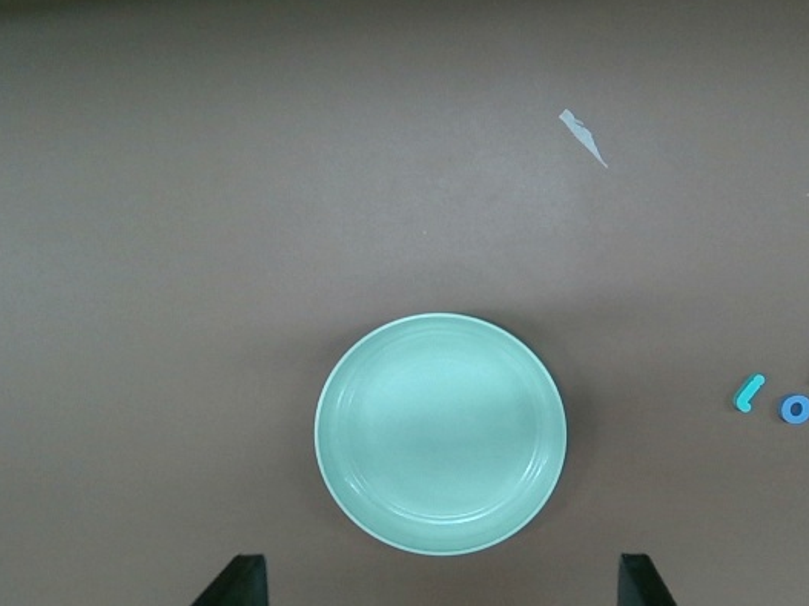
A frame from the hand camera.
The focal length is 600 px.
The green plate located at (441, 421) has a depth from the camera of 487 mm.
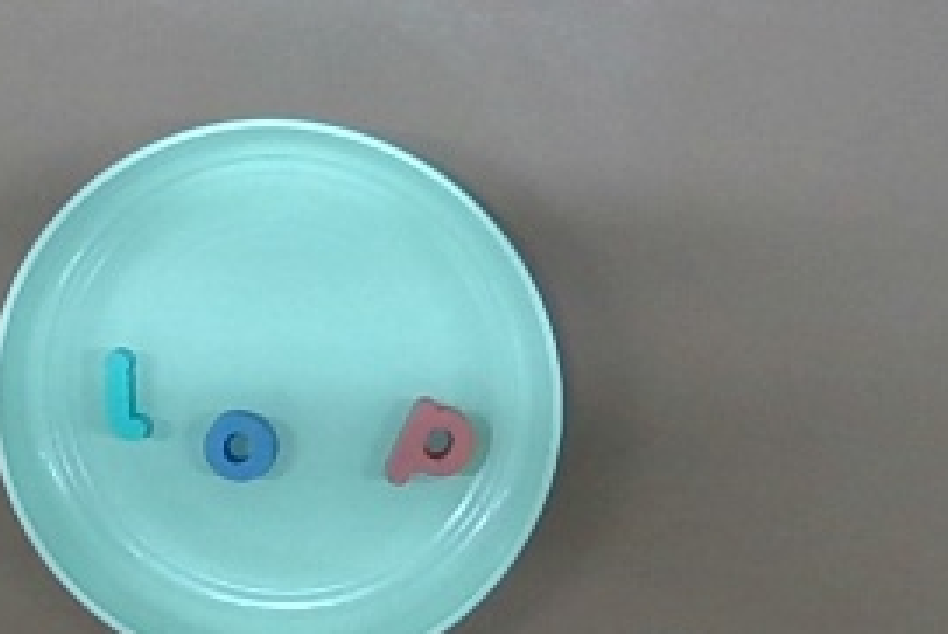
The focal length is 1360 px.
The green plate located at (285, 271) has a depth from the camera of 483 mm.
